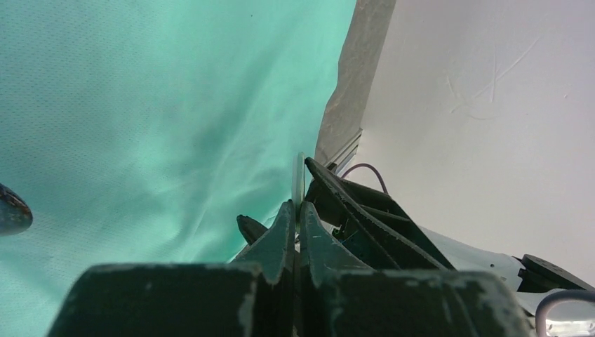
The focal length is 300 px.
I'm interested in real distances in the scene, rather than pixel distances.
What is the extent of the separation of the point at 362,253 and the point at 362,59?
448 mm

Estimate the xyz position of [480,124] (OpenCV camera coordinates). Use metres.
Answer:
(0.394, -0.099, 0.664)

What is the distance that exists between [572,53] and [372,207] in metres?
0.627

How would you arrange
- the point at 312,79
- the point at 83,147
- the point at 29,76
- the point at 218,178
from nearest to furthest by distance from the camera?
the point at 29,76 < the point at 83,147 < the point at 218,178 < the point at 312,79

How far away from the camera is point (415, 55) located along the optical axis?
0.667 m

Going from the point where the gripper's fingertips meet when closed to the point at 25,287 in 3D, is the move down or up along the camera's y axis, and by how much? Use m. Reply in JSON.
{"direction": "down", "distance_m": 0.032}

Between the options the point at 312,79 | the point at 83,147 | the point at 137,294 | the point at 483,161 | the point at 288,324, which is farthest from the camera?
the point at 483,161

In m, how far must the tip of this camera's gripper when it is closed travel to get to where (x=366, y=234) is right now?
0.040

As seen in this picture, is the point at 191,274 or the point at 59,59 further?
the point at 59,59

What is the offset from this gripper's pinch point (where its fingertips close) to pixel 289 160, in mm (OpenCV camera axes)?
(-14, -30, 230)

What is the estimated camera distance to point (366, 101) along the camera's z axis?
0.728 metres

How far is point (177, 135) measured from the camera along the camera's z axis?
0.621 feet

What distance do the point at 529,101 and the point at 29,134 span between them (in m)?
0.763

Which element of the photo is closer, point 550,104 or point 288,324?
point 288,324

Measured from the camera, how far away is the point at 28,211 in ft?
0.321

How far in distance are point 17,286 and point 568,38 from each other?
0.795 meters

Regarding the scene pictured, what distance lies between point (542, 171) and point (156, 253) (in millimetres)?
762

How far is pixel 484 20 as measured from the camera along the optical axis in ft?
1.943

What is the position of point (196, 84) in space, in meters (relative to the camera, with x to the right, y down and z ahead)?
(-0.066, -0.053, 0.189)

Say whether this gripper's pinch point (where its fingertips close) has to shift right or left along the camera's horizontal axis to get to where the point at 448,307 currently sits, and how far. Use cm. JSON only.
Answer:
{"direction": "right", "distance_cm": 1.7}

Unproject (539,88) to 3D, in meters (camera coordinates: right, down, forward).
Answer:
(0.470, -0.161, 0.596)

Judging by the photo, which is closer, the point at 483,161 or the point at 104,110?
the point at 104,110

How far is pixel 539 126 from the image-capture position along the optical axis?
2.028ft

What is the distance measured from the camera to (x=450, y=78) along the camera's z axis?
0.656 metres

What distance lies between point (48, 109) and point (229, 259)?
196 mm

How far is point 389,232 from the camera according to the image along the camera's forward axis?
0.518 ft

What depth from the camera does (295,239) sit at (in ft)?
0.327
